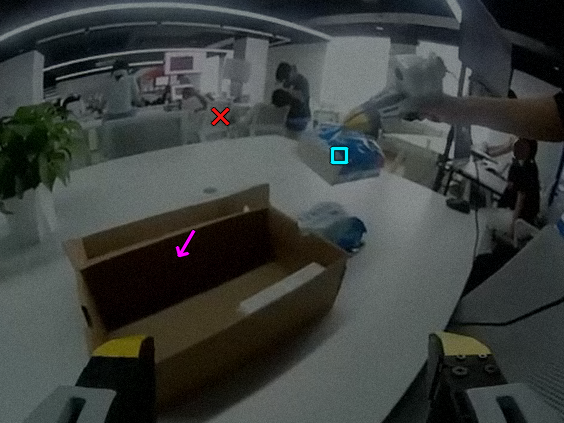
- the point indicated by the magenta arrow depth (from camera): 30.4 cm.
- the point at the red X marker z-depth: 281.7 cm.
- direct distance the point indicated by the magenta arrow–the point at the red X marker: 284.9 cm.
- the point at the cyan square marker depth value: 35.1 cm.
